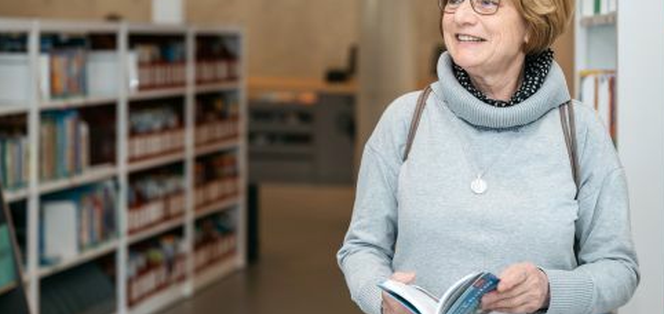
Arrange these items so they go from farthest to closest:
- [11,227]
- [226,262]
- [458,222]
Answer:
[226,262] → [11,227] → [458,222]

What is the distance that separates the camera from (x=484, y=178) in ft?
7.85

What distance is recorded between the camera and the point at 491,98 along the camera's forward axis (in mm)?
2463

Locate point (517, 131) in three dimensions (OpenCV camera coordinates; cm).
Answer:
(36, -5, 243)

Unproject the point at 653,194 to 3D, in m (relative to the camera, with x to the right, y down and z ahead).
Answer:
(0.93, 0.11, 3.62)

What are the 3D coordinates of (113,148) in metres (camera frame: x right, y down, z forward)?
(-1.31, -0.05, 7.43)

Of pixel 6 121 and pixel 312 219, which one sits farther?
pixel 312 219

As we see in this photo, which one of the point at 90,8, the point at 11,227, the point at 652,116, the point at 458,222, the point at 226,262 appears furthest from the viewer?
the point at 90,8

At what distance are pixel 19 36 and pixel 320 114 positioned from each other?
28.0 ft

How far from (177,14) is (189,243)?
5.32ft

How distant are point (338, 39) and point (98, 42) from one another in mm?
9246

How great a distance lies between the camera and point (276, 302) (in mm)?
8178

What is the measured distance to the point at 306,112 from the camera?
49.3ft

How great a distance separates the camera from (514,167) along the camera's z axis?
239 centimetres

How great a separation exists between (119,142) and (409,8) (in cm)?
635

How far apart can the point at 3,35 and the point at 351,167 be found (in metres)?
8.63

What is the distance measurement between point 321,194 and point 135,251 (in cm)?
613

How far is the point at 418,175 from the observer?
7.92ft

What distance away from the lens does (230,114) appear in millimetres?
9573

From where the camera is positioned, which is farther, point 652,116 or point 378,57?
point 378,57

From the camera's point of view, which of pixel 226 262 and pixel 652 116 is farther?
pixel 226 262

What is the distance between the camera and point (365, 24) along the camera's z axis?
1341 centimetres

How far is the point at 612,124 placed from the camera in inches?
183
